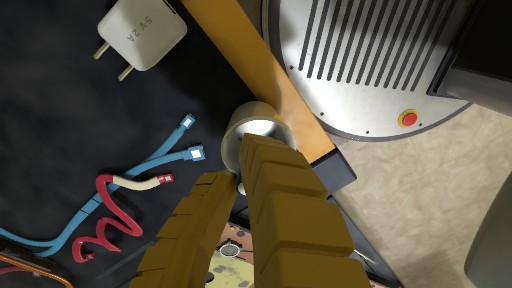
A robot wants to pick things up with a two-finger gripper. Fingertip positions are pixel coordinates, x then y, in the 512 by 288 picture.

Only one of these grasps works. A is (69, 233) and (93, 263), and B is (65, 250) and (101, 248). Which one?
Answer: B

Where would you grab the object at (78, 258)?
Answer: [[69, 253], [95, 245]]

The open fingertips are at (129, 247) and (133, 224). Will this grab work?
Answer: No

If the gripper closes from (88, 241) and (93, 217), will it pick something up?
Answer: No

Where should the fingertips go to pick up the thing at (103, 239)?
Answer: [[81, 215], [140, 249]]

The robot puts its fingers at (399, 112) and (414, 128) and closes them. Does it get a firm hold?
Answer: Yes

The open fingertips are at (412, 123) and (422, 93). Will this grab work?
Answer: No

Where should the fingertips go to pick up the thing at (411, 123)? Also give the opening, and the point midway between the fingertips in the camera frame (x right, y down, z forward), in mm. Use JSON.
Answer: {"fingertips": [[396, 121], [421, 116]], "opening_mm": 59, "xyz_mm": [366, -59, 553]}

